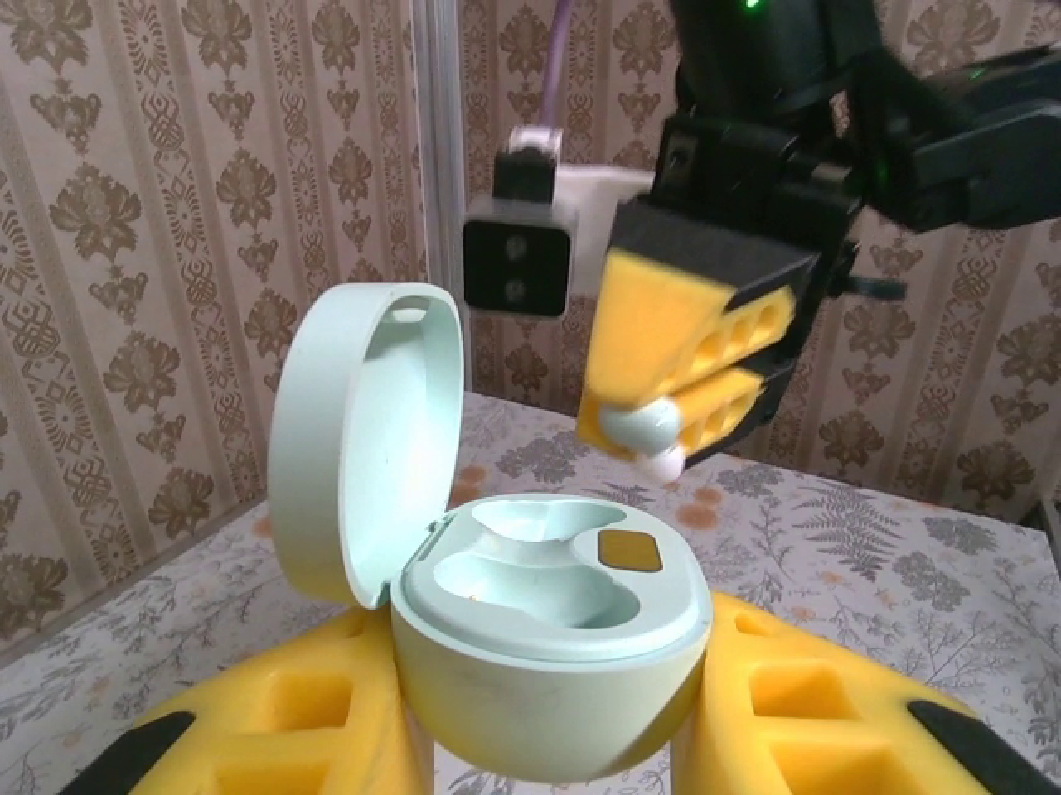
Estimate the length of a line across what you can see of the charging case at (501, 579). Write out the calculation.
Physical span ≈ 5.7 cm
Edges: (287, 356), (661, 746)
Span in pixels = √((661 - 287)² + (746 - 356)²) = 540 px
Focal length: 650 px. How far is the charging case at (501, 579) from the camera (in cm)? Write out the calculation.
Distance = focal length × physical span / span in pixels = 650 × 5.7 / 540 = 6.9 cm
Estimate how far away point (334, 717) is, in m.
0.069
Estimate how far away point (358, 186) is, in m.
0.739
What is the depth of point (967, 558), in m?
0.580
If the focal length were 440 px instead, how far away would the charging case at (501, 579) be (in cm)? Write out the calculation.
Distance = focal length × physical span / span in pixels = 440 × 5.7 / 540 = 4.6 cm
